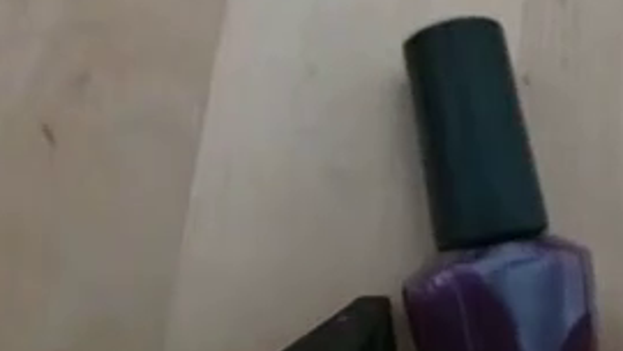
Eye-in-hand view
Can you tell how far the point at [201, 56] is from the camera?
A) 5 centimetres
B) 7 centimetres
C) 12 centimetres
C
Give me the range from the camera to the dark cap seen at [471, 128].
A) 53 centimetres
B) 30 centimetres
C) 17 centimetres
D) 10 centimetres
D
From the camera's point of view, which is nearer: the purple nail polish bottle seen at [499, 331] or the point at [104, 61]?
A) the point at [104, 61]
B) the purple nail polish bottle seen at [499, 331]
B
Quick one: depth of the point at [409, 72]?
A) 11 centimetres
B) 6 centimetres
A
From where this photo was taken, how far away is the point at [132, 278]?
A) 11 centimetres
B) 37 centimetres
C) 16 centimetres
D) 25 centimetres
A
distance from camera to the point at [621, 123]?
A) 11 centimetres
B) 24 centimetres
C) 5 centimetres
A
